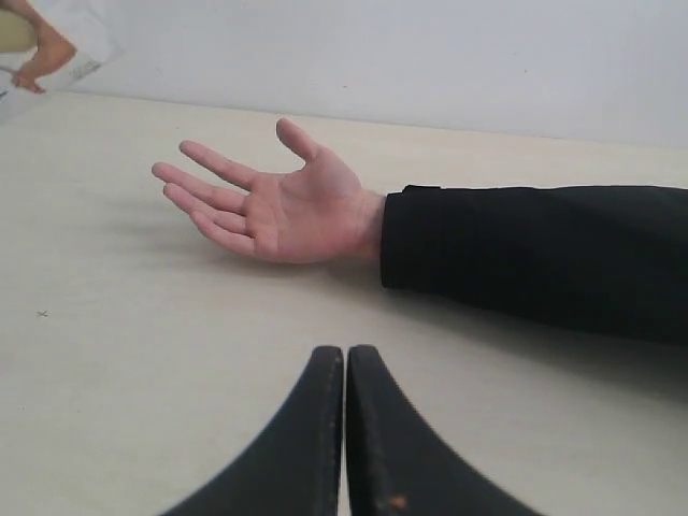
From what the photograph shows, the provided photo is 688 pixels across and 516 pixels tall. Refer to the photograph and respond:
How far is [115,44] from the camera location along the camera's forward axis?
69.1 cm

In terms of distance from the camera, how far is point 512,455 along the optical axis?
0.337 metres

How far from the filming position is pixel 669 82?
0.594m

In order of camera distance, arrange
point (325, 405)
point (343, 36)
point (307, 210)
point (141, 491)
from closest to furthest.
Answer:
point (325, 405), point (141, 491), point (307, 210), point (343, 36)

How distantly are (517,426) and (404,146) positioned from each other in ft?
1.232

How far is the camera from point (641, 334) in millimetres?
346

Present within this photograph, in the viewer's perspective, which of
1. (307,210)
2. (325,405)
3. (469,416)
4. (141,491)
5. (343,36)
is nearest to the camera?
(325,405)

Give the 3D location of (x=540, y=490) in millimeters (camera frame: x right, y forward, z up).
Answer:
(119, 321, -152)

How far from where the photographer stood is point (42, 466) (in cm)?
32.8

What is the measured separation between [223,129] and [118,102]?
0.164 m

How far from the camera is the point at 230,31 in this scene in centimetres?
65.1

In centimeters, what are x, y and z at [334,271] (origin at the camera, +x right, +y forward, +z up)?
(-0.7, 46.5, -3.0)

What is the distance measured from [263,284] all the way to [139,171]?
23.7 centimetres

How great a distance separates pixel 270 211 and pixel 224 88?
0.343 metres

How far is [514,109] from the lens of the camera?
2.127 feet

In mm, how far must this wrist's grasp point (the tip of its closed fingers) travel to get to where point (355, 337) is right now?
292

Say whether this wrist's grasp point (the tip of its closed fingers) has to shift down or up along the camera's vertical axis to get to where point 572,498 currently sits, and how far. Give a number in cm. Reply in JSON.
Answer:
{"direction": "down", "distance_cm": 12.1}

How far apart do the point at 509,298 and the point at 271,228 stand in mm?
187

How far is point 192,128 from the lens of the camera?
66.8 centimetres

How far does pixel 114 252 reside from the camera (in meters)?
0.482

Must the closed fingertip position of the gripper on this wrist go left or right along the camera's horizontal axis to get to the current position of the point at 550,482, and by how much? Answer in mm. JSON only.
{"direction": "right", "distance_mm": 125}

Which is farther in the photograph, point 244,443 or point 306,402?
point 244,443

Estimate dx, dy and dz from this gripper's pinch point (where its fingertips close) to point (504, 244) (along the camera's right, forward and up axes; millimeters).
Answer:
(109, 241, 29)

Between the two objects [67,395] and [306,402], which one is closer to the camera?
[306,402]

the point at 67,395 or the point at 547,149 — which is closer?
the point at 67,395

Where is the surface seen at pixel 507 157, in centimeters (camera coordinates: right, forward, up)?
(19.5, 62.6, 9.4)

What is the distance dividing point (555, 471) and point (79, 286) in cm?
38.5
